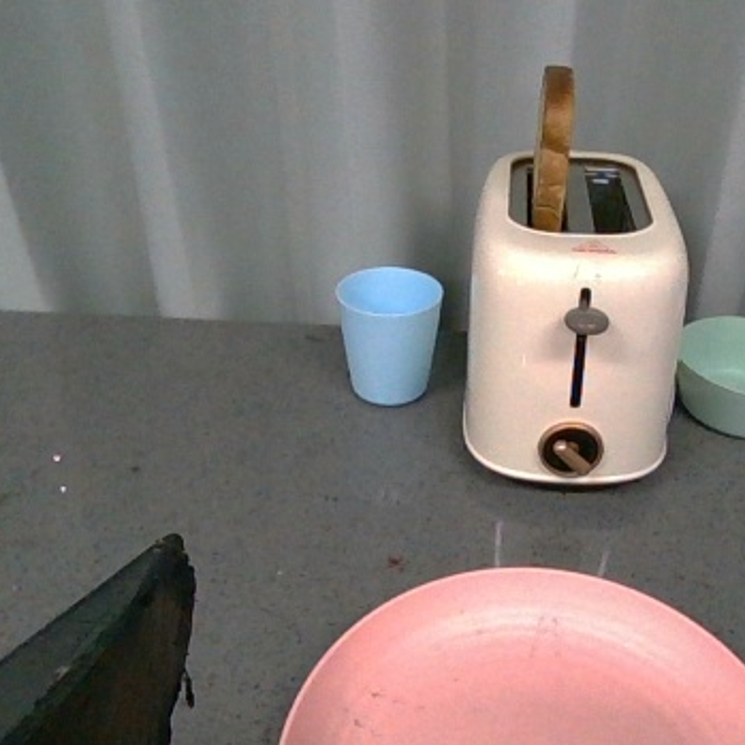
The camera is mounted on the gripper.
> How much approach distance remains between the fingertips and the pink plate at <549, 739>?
189 millimetres
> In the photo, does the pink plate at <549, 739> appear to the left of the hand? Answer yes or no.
No
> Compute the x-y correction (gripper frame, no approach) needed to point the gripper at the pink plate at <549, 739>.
32 millimetres to the right, 278 millimetres down
